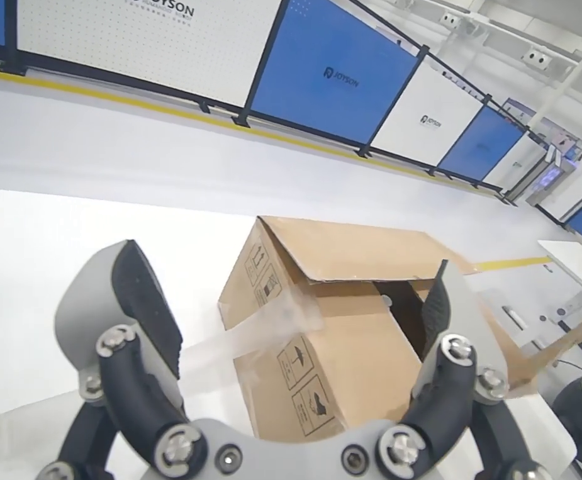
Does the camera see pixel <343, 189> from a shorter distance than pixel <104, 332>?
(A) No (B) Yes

A

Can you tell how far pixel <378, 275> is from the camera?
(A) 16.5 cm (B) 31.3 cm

B

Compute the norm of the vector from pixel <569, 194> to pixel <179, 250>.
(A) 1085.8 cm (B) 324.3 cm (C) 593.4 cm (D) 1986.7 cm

C

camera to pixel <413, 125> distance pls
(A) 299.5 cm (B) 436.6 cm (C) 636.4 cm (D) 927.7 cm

A

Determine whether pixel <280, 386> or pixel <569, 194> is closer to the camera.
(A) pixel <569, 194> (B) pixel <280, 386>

B

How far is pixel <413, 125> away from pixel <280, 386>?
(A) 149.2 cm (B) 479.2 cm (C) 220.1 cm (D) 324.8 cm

D

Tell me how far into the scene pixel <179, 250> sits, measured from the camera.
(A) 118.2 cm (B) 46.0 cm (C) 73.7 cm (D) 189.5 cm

B

